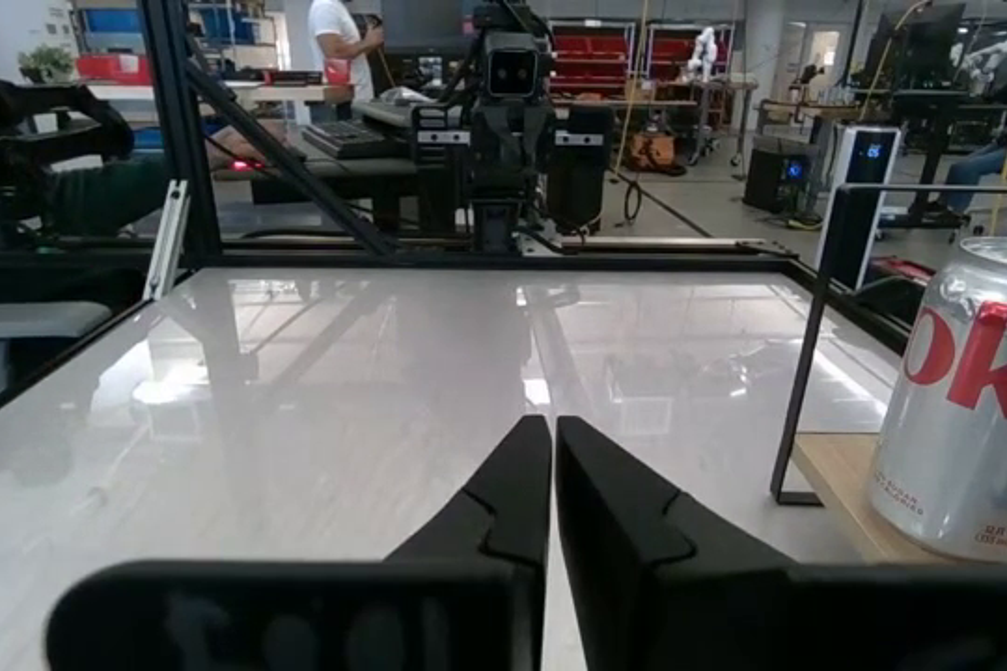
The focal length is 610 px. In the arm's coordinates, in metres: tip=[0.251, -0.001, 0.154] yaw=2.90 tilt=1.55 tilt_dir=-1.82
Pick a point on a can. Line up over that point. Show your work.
Can: at (979, 463)
Where the gripper would land: below the picture
Error right in the picture ~ 0.174 m
Error up in the picture ~ 0.099 m
Picture right, in the arm's axes = (cos(yaw), sin(yaw)) = (cos(2.90), sin(2.90)) = (-0.971, 0.239)
Picture up, in the arm's axes = (-sin(yaw), cos(yaw)) = (-0.239, -0.971)
Move = error right * picture right + error up * picture up = 0.174 * (-0.971, 0.239) + 0.099 * (-0.239, -0.971) = (-0.193, -0.055) m
Goal = tip + move = (0.251, -0.001) + (-0.193, -0.055) = (0.058, -0.056) m
Length of the move = sqrt((-0.193)**2 + (-0.055)**2) = 0.201 m
Lined up to begin with (within 0.02 m)? 0.201 >= 0.02, so no
